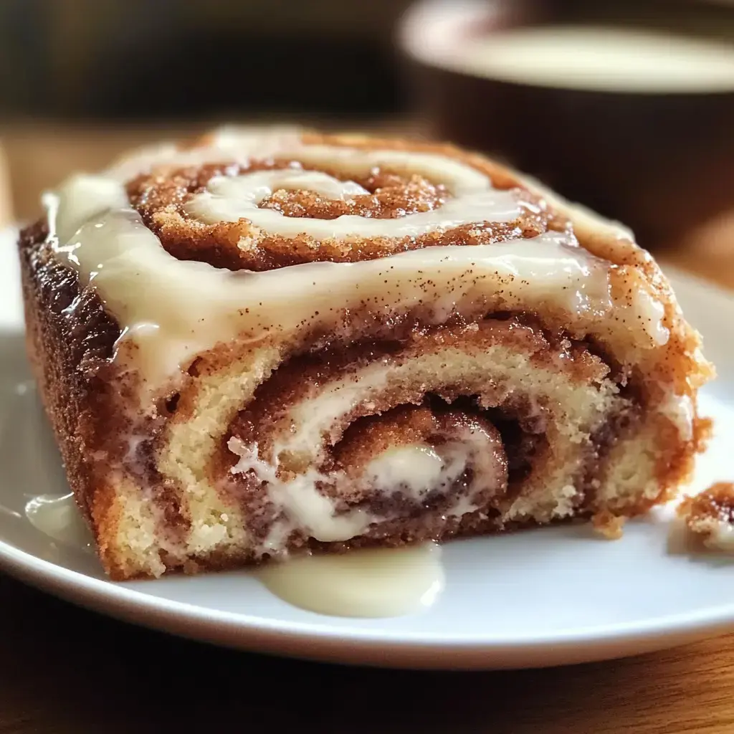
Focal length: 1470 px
[INFO] the cinnamon roll cake slice depth from viewpoint (millimeters): 212
[INFO] the cinnamon roll cake slice estimated length (millimeters): 100
